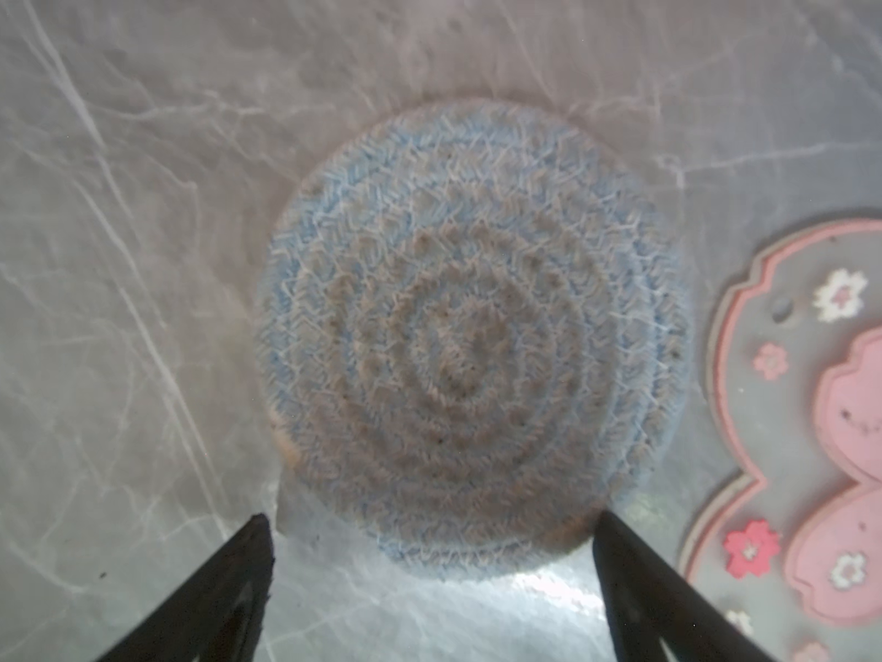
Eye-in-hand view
The span of the grey-blue knitted round coaster at [473, 338] from edge to edge is 10.9 cm.
In this image, the depth of the flower coaster at [841, 387] is roughly 9.3 cm.
Relative to the camera, the grey-blue knitted round coaster at [473, 338] sits at a depth of 8.9 cm.
A string stretched from the flower coaster at [841, 387] to the grey-blue knitted round coaster at [473, 338] would measure 9.4 cm.
